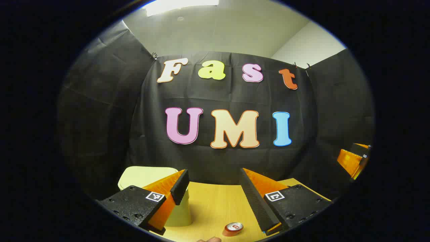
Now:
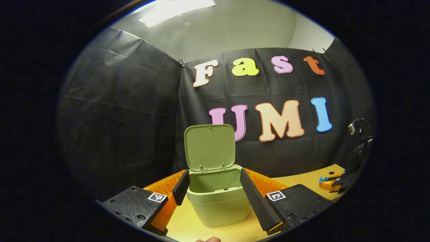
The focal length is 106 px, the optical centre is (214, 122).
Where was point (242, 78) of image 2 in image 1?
[206, 81]
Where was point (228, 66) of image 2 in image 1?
[196, 66]
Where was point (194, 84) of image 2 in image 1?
[158, 80]
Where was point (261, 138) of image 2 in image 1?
[212, 145]
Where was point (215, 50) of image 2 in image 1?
[192, 49]
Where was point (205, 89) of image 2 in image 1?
[167, 86]
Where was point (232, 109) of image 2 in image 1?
[188, 110]
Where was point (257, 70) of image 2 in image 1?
[224, 75]
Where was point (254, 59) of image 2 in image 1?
[225, 63]
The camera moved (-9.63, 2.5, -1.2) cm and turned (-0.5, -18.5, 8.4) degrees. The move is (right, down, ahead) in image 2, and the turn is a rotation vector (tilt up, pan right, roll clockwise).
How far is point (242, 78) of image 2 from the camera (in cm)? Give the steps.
Same point in image 1: (206, 81)
Lens distortion: too large to triangulate
Depth ≈ 78.2 cm
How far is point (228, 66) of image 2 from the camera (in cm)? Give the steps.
Same point in image 1: (196, 66)
Lens distortion: too large to triangulate
Depth ≈ 84.5 cm
